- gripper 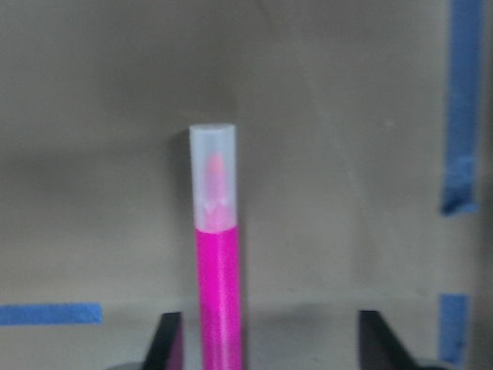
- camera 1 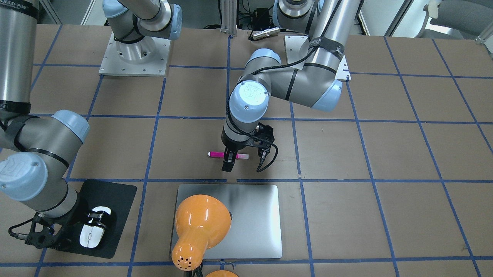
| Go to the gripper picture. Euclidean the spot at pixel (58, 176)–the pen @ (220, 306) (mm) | 90 |
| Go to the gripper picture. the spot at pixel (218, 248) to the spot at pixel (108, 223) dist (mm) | 53 |
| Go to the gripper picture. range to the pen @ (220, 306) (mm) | 187 |
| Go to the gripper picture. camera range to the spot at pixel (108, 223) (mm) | 195 |
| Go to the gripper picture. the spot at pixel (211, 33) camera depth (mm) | 168 |
